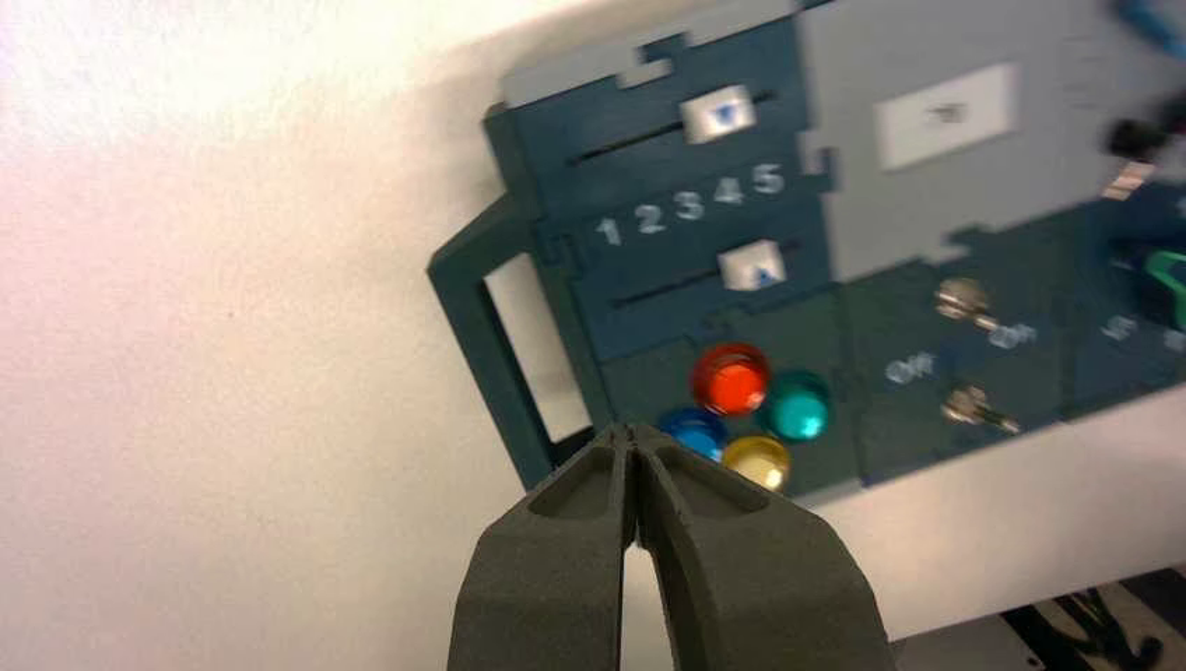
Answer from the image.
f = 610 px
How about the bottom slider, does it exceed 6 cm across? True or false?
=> False.
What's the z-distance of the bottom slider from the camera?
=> 22.7 cm.
